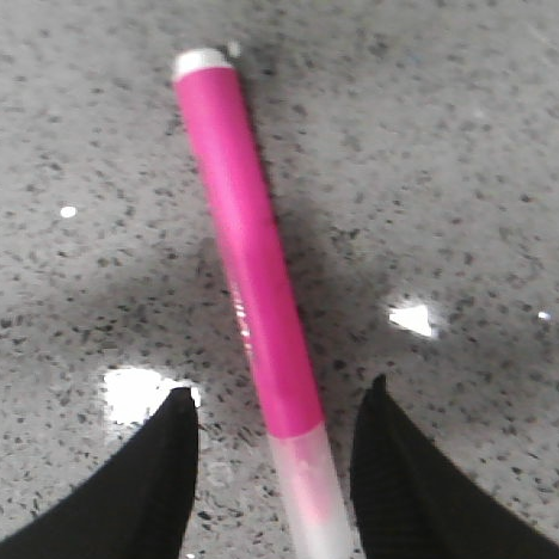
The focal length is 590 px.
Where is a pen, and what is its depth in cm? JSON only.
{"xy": [206, 83], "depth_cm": 13.8}
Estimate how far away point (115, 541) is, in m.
0.07
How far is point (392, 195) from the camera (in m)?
0.15
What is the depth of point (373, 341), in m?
0.16
